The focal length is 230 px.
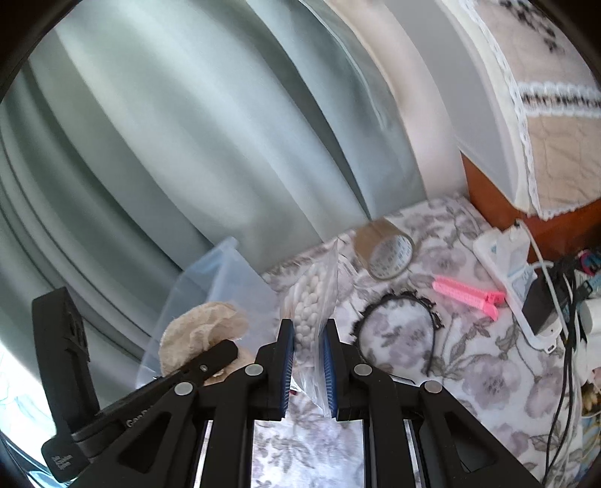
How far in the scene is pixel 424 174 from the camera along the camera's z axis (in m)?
0.392

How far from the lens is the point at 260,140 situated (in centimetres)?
33.6

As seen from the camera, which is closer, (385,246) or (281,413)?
(281,413)

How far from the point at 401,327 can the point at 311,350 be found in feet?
0.733

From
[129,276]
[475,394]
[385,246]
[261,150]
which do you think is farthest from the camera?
[129,276]

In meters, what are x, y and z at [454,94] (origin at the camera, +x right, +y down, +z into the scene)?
(0.203, -0.229, 0.197)

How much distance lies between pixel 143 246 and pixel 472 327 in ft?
2.265

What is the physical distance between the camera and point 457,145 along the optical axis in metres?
0.289

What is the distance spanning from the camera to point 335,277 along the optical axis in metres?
0.131

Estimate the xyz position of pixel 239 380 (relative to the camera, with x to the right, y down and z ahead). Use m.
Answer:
(-0.022, 0.039, 0.069)

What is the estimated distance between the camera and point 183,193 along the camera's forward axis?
1.346 ft

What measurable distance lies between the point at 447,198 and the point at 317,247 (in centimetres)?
30.3

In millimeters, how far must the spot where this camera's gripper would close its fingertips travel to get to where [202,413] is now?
80

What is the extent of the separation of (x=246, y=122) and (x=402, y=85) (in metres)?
0.272

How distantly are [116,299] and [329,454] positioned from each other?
0.486m

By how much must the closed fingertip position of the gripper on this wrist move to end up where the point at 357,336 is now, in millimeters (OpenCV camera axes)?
(78, 71, 194)

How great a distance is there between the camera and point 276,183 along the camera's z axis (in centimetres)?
42.0

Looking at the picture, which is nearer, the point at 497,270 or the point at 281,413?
the point at 281,413

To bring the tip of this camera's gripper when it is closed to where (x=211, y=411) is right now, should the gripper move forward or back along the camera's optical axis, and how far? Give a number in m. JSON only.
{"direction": "back", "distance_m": 0.070}

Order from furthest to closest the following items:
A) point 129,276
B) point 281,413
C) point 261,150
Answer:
point 129,276, point 261,150, point 281,413

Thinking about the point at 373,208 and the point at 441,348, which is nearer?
the point at 441,348

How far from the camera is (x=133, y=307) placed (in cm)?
40.0

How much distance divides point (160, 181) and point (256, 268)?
1.029 ft

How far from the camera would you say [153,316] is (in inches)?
17.36

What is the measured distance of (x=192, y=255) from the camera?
55.7cm

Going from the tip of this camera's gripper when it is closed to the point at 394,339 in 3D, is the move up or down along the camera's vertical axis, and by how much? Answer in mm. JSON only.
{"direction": "down", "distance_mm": 66}

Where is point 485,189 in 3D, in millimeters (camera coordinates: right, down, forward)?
(282, -115, 263)
